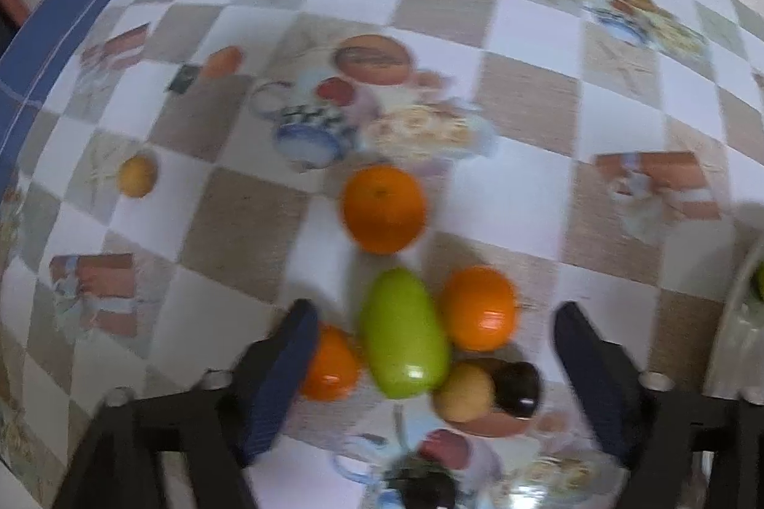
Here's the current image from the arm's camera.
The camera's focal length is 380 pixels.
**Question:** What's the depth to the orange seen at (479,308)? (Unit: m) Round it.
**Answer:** Around 0.15 metres

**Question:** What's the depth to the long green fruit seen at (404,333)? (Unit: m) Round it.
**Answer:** Around 0.14 metres

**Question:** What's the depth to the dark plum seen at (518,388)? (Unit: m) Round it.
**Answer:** Around 0.15 metres

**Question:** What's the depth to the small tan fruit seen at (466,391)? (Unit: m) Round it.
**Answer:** Around 0.15 metres

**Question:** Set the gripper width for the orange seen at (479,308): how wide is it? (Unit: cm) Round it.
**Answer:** Around 3 centimetres

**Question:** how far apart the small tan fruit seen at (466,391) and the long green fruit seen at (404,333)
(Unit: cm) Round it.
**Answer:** Around 4 centimetres

